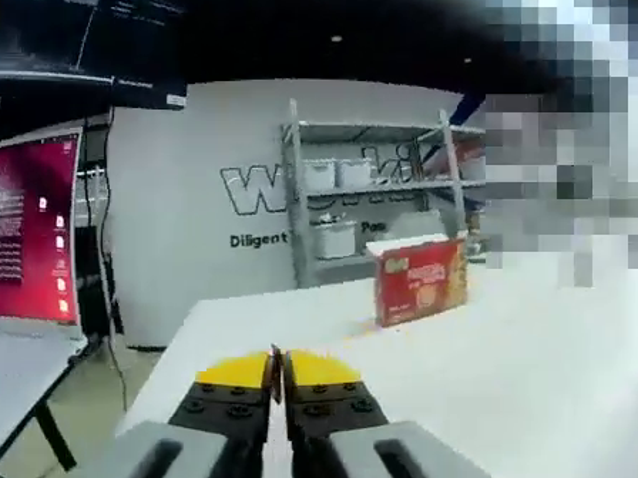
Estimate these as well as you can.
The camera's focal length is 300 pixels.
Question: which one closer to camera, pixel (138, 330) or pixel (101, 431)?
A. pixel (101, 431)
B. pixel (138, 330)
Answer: A

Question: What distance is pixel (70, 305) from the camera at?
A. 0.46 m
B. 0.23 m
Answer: B

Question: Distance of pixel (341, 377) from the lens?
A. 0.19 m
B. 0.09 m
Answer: B

